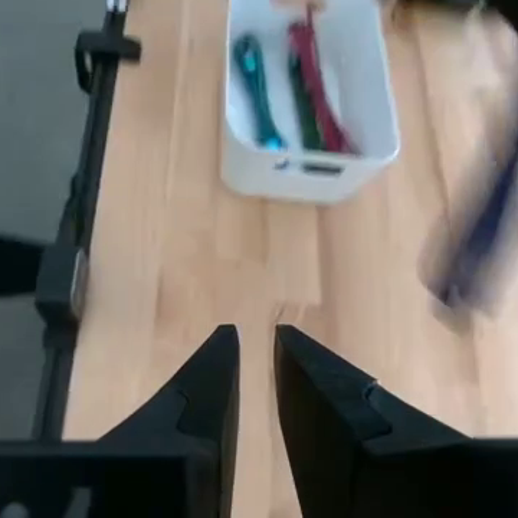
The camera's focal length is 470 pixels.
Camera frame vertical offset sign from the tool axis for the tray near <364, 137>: Up.
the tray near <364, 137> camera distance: 42.1 centimeters.
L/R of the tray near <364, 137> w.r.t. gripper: Right.
